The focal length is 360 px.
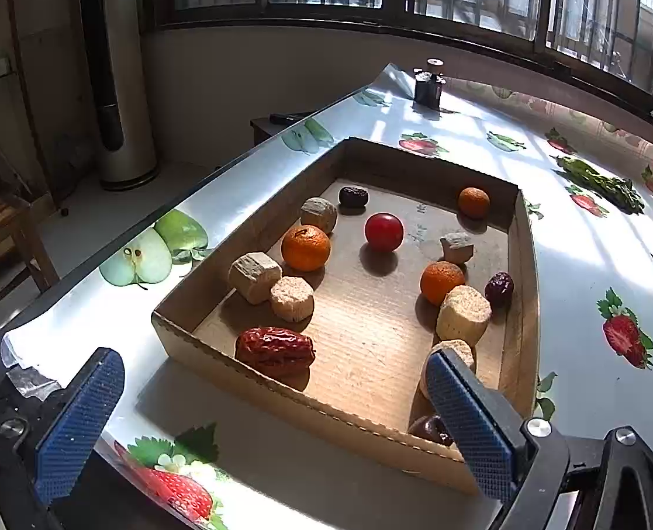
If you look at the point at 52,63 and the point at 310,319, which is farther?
the point at 52,63

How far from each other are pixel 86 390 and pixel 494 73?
145.5 cm

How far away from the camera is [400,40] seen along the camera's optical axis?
3.844ft

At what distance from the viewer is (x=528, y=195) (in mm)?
405

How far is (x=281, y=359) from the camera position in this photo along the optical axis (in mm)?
186

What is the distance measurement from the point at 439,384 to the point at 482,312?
0.12 metres

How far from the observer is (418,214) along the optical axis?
0.34 metres

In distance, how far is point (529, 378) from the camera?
171 millimetres

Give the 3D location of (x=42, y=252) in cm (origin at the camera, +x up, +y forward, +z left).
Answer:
(2.7, 87.9, 89.3)

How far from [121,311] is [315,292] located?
135mm

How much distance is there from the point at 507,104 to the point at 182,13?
1779 mm

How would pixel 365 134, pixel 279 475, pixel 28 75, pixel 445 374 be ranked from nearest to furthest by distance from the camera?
pixel 445 374, pixel 279 475, pixel 365 134, pixel 28 75

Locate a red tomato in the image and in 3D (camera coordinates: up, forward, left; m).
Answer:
(384, 231), at (0.025, 0.273, -0.045)

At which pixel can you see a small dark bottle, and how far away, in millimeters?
(429, 85), 636 millimeters

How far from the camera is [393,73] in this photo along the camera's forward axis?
691 mm

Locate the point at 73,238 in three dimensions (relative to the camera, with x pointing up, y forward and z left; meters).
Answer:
(0.116, 1.405, 1.196)

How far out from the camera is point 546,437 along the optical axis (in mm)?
64

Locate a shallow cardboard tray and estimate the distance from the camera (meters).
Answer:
(184, 313), 0.204 meters

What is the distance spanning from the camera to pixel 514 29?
42.44 inches

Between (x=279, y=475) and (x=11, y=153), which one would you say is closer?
(x=279, y=475)
